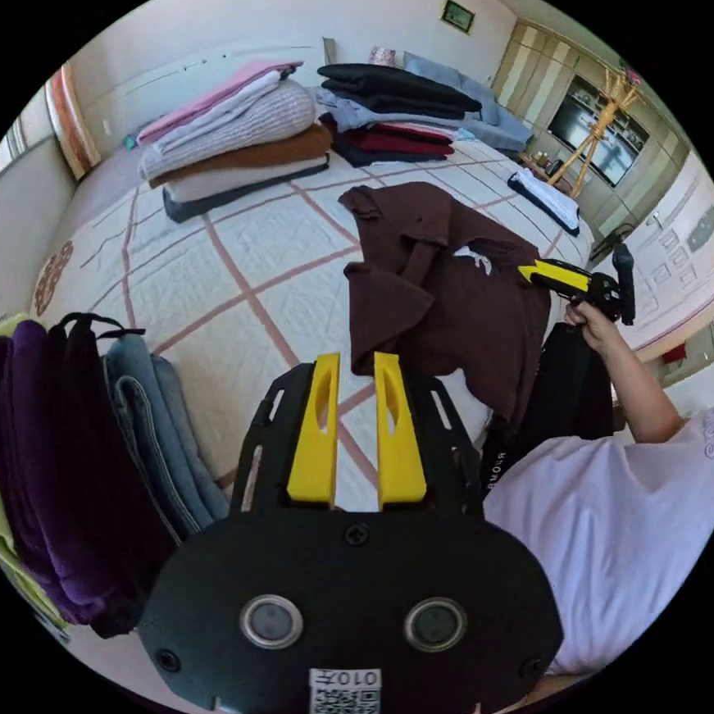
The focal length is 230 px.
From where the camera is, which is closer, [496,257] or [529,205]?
[496,257]

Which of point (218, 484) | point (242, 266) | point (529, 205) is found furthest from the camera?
point (529, 205)

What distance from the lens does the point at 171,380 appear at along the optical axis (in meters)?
0.22

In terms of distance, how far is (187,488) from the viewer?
17.1cm

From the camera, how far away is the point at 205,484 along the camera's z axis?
0.19 m

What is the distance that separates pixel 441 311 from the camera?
0.32 meters

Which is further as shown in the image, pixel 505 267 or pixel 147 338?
pixel 505 267

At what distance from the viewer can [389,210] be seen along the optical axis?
15.03 inches

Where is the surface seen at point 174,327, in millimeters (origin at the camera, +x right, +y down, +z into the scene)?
(-261, -43, 266)

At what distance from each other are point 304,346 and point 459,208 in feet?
1.43

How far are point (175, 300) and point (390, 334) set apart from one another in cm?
32.2

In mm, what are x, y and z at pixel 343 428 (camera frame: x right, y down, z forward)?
(-15, 79, 249)

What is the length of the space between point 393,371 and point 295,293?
0.24 m

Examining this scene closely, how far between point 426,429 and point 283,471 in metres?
0.05

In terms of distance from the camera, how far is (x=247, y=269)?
0.31m

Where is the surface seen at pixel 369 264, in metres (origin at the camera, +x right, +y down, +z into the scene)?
(0.018, -0.130, 0.311)

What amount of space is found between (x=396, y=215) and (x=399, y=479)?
0.44 m

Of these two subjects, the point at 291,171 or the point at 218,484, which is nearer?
the point at 218,484

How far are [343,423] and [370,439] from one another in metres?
0.04

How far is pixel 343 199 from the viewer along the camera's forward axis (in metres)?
0.38

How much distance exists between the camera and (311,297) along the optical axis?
30.6 cm

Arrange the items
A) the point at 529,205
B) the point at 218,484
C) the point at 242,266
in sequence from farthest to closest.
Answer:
the point at 529,205
the point at 242,266
the point at 218,484

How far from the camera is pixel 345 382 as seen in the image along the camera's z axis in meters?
0.27
